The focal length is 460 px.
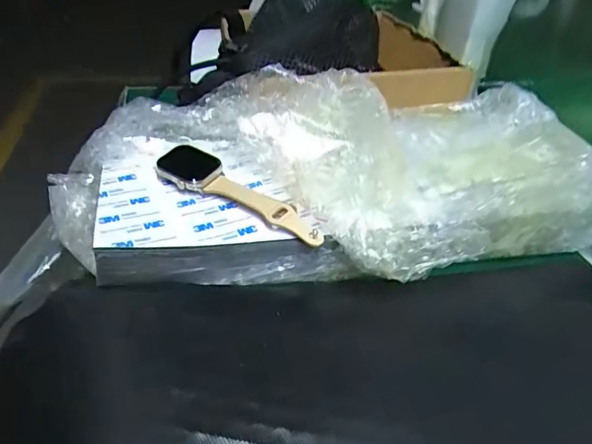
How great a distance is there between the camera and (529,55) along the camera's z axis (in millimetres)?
1598

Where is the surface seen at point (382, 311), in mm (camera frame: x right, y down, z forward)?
(60, 62, 326)

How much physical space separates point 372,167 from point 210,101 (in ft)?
0.44

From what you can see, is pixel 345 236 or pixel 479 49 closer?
pixel 345 236

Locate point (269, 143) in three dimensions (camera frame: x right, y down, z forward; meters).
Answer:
(-0.019, -0.056, 0.326)

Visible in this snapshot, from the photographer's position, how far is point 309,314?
0.31 metres

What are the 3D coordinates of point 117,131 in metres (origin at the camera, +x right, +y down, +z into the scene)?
(-0.139, -0.070, 0.348)

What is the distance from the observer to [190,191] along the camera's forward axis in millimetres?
309

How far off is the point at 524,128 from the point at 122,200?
309 mm

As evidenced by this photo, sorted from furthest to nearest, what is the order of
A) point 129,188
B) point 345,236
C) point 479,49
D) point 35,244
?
point 479,49, point 35,244, point 129,188, point 345,236

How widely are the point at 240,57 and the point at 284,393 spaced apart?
0.852ft

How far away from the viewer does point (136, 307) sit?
0.28 meters

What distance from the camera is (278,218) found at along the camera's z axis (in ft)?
0.96

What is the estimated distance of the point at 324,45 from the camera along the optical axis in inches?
15.88

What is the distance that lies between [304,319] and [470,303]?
0.377 feet

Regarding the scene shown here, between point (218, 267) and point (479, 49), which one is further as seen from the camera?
point (479, 49)

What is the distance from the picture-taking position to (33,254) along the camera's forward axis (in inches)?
14.03

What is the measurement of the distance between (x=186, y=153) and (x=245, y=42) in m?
0.10

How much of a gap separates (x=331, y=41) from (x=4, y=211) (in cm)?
32.0

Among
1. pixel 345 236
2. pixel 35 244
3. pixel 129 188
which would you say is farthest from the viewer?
pixel 35 244

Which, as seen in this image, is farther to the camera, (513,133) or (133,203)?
(513,133)

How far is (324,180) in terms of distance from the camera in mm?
309

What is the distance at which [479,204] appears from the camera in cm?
29.6
